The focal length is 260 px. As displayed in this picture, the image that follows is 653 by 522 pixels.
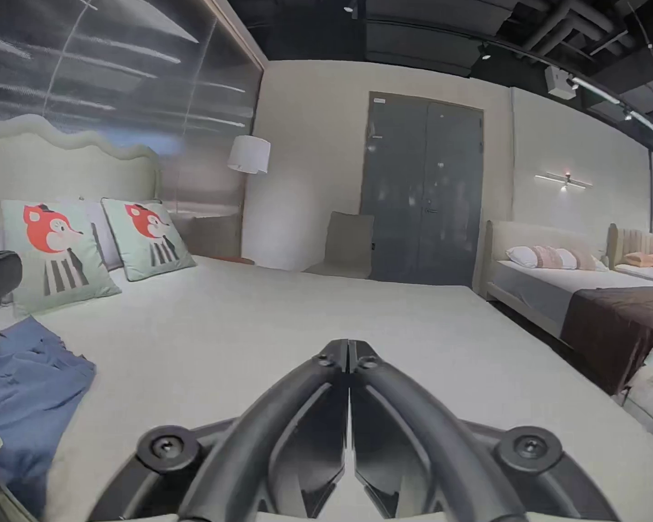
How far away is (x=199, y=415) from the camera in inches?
13.73

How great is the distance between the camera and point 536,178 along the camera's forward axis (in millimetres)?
2399

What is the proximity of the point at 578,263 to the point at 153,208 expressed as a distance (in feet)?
12.396

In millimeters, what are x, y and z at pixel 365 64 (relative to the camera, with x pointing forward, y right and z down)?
(2486, 420, -2364)

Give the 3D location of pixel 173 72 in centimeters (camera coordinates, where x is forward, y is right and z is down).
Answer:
(135.0, -118.7, -131.6)

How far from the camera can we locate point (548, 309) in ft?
4.765

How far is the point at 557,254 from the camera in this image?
204.2cm

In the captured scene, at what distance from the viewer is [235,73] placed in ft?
7.064

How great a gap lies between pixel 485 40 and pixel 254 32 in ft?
9.908

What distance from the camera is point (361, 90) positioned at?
8.408ft

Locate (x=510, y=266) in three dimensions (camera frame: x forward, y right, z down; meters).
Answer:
(2.155, 1.824, 0.105)

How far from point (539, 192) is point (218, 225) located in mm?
3806

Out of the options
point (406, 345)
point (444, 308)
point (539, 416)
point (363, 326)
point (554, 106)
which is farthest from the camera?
point (554, 106)

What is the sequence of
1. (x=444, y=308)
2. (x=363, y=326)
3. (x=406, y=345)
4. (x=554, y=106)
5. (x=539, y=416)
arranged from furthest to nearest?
(x=554, y=106), (x=444, y=308), (x=363, y=326), (x=406, y=345), (x=539, y=416)

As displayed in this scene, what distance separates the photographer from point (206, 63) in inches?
65.25

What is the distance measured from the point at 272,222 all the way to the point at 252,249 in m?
0.403

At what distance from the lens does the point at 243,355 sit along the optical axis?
0.553m

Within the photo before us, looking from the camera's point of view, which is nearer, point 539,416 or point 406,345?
point 539,416

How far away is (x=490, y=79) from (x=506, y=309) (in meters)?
2.861

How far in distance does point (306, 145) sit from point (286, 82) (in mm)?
912

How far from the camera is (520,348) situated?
58.2 centimetres

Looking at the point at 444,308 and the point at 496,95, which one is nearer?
the point at 444,308
